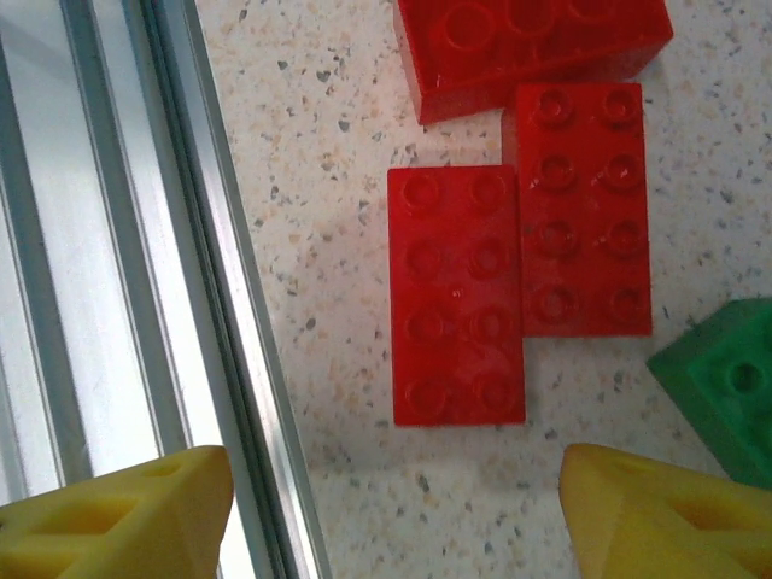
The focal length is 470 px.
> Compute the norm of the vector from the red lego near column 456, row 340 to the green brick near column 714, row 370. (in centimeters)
6.3
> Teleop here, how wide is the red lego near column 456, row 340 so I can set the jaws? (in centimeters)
3.1
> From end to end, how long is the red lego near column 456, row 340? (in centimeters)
6.1
